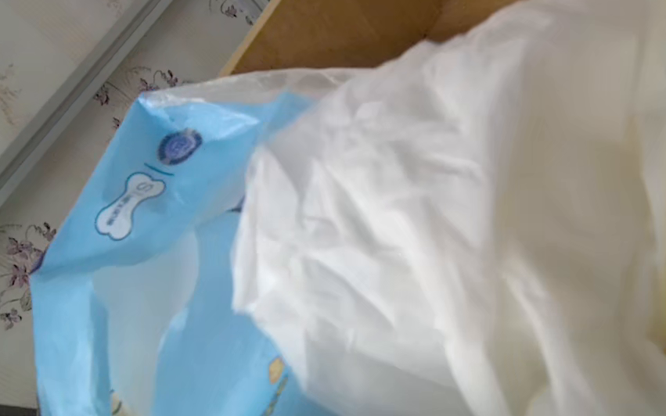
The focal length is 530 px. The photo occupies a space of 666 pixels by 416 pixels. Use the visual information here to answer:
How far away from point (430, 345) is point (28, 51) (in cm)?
65.6

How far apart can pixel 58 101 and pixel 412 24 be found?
18.53 inches

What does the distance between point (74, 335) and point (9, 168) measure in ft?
1.779

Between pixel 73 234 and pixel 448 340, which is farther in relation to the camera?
pixel 73 234

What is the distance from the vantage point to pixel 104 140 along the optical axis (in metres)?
0.666

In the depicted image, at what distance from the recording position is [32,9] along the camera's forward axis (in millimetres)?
607

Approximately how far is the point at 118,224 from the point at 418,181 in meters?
0.093

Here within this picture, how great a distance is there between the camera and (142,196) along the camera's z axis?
0.150 meters

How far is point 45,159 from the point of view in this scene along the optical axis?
0.631 m

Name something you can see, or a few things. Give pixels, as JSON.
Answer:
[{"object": "crumpled white tissue sheet", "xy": [448, 260]}]

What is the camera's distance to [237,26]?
2.452 ft

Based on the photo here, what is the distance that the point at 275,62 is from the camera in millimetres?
237

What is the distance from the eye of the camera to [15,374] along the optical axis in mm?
636

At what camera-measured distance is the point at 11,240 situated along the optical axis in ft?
2.035

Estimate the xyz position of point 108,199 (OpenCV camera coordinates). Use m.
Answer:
(-0.062, -0.002, 0.152)

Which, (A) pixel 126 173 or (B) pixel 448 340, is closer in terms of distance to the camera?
(B) pixel 448 340

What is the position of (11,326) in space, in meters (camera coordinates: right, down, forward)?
(-0.363, 0.126, 0.628)
